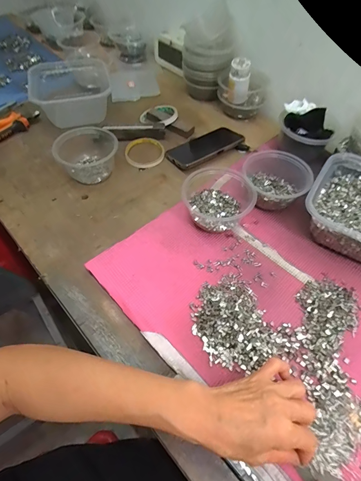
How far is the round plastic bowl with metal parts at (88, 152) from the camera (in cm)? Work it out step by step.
Opposite edges: (51, 150), (117, 150)
True span: about 12.8 cm
Span in the image = 117 - 51 = 66 px
Focal length: about 300 px
Depth = focal length * true span / span in the image = 300 * 12.8 / 66 = 58.2 cm
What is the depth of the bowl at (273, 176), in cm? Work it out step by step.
Opposite edges: (242, 173), (313, 173)
True span: about 12.5 cm
Span in the image = 313 - 242 = 71 px
Depth = focal length * true span / span in the image = 300 * 12.5 / 71 = 52.8 cm
